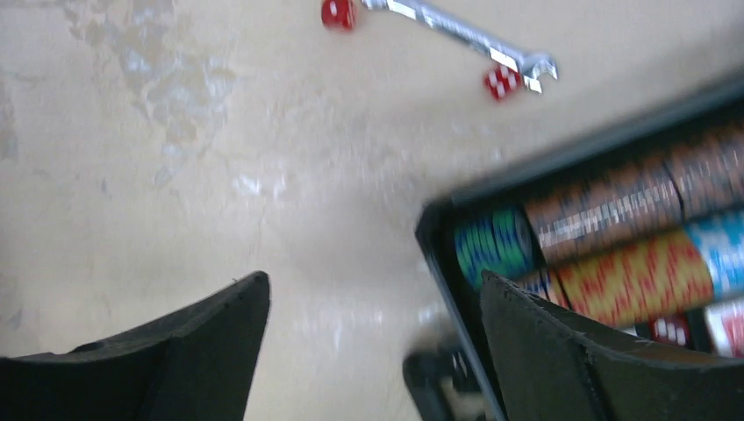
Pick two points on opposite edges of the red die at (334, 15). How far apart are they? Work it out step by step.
Real size ≈ 2.2 cm
Edges: (321, 15), (354, 15)
Size in the image = 354 - 321 = 33 px
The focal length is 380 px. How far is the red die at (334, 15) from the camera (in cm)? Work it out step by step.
Distance = focal length · real size / size in the image = 380 · 2.2 / 33 = 25.3 cm
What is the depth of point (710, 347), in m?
0.211
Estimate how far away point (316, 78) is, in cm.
26.4
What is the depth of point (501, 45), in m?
0.232
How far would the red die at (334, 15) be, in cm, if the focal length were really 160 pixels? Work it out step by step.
Distance = focal length · real size / size in the image = 160 · 2.2 / 33 = 10.7 cm
